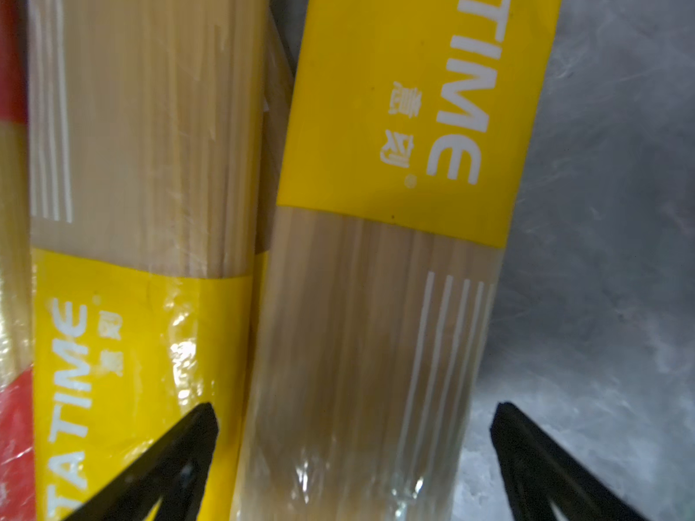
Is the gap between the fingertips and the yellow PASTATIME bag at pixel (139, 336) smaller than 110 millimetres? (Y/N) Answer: Y
